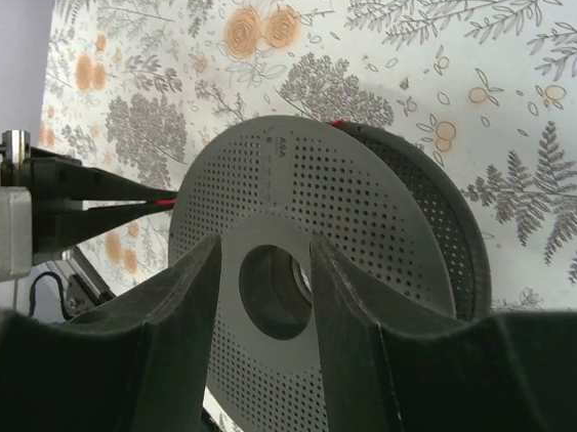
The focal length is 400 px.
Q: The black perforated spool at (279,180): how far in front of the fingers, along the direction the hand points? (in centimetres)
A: The forward offset of the black perforated spool at (279,180) from the gripper's fingertips along the tool axis is 6.3 cm.
